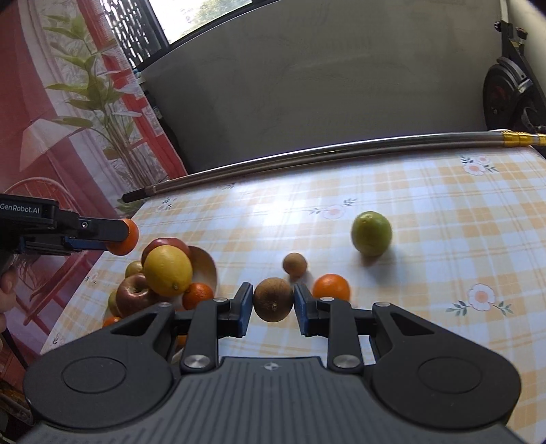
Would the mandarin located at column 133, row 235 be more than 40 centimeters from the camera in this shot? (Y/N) N
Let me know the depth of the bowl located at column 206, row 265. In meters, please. 0.32
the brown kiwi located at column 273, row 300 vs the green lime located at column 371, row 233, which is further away green lime
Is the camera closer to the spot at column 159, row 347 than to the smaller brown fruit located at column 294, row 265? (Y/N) Y
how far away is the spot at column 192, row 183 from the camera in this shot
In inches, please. 23
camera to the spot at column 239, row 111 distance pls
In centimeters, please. 145
